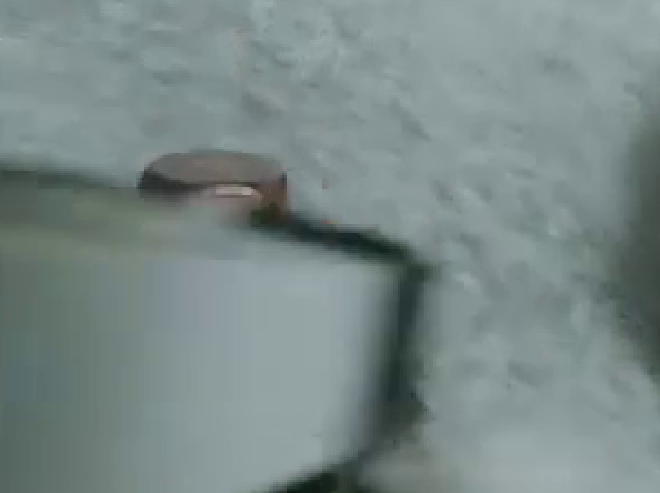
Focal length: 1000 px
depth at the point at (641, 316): 9.7 in
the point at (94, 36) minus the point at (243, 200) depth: 6.9 in
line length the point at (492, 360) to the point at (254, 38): 4.5 in
